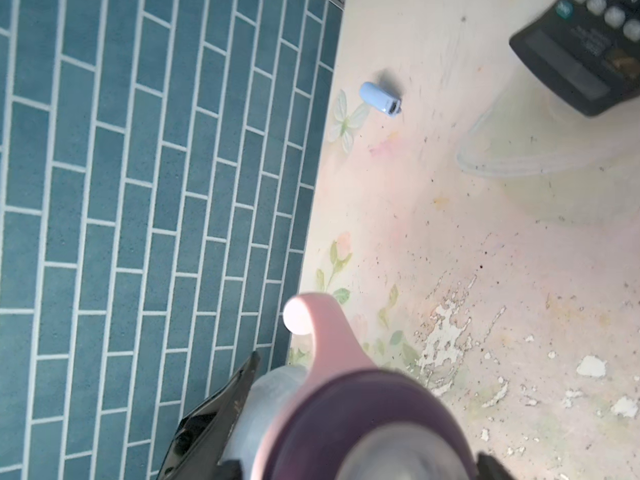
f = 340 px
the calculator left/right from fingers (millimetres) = right: 224
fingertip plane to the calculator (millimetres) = 269
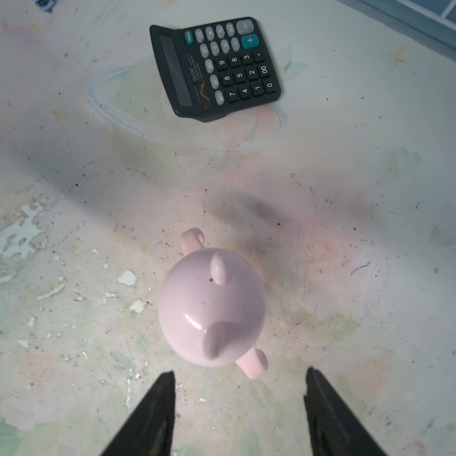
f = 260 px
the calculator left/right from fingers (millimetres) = left: 22
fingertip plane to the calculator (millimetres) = 320
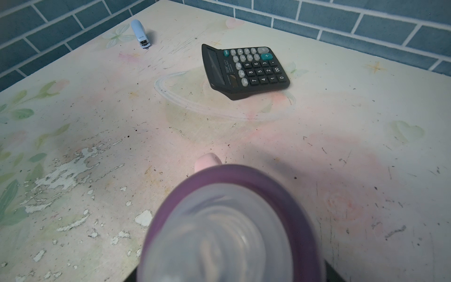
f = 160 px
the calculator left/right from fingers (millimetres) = right: 29
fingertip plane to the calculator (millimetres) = 252
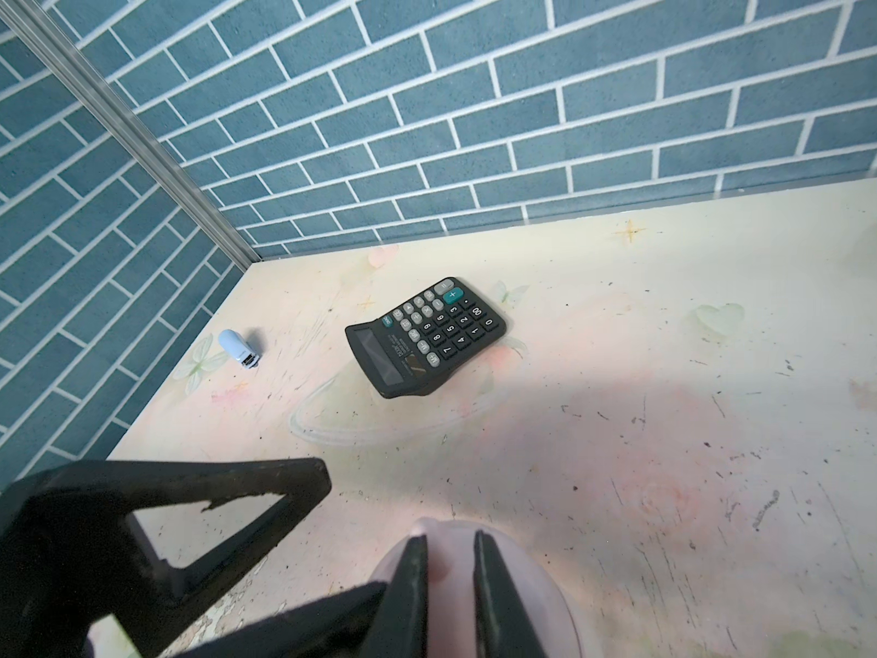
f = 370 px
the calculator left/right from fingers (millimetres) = left: 36
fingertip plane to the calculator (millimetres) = 274
